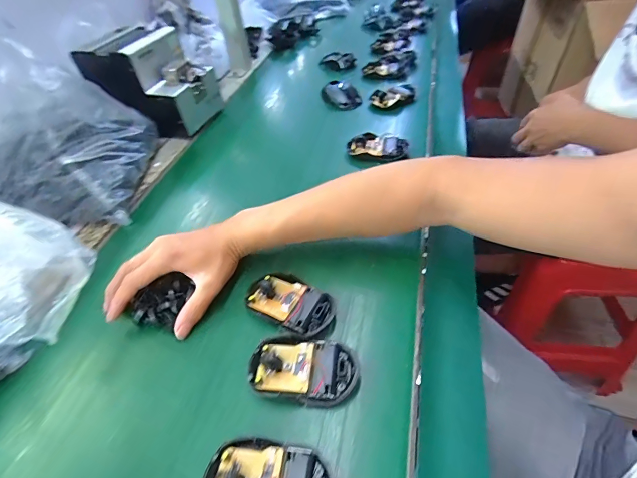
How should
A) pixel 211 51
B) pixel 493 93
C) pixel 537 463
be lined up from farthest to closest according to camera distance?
pixel 493 93
pixel 211 51
pixel 537 463

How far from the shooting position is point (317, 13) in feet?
3.63

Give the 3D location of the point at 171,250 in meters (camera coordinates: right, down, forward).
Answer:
(-0.151, 0.012, 0.370)

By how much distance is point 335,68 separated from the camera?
82.4 centimetres

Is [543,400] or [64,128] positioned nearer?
[543,400]

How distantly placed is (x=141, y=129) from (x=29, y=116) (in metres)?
0.14

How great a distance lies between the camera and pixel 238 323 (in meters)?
0.36

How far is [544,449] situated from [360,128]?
1.799ft

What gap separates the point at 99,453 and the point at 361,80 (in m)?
0.75

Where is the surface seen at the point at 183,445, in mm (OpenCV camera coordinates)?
(-115, 176, 307)

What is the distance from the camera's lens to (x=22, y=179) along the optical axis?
49.0 centimetres

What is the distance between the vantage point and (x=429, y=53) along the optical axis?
33.26 inches

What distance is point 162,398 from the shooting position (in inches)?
13.40

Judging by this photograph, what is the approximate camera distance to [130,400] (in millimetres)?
349

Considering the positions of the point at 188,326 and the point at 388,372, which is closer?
the point at 388,372

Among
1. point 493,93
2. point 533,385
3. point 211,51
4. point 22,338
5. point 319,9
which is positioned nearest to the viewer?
point 22,338

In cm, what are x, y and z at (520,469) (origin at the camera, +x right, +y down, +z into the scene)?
(22.9, 26.1, 40.9)

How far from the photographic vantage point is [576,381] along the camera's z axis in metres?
1.02

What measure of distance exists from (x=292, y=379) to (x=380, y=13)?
1083 millimetres

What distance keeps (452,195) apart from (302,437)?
0.790 ft

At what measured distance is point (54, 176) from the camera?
19.40 inches

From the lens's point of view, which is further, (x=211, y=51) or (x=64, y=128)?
(x=211, y=51)

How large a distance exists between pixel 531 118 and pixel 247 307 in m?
0.62
